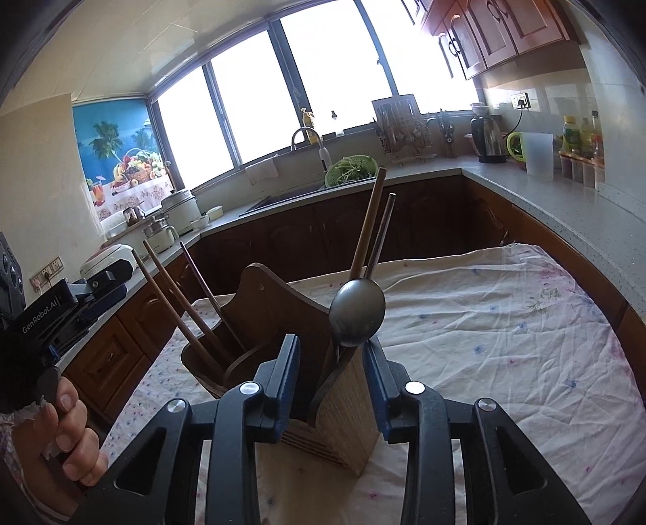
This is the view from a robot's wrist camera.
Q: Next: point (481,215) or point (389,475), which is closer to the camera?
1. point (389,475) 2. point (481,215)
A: 1
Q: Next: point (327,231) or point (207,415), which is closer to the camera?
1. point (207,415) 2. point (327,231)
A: 1
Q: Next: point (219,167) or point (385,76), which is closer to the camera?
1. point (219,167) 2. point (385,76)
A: 2
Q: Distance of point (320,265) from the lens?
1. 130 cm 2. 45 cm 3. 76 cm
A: 1
